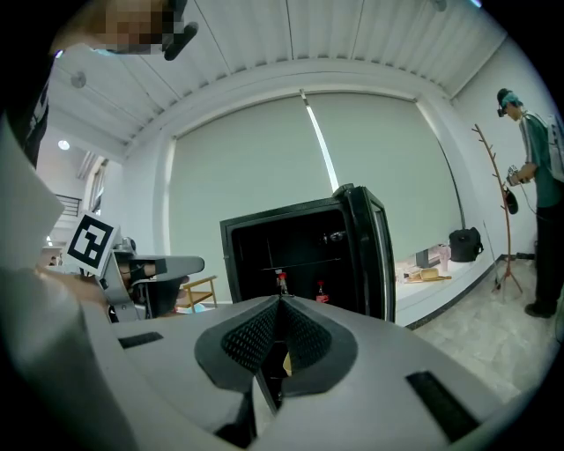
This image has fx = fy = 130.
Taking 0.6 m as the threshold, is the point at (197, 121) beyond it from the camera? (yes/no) Yes.
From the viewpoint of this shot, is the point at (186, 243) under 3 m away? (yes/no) Yes.
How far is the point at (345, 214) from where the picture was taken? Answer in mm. 312 mm.
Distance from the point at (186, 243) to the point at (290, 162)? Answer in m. 1.252 m.
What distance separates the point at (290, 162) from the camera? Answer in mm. 1080 mm.
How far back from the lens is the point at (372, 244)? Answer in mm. 249 mm.
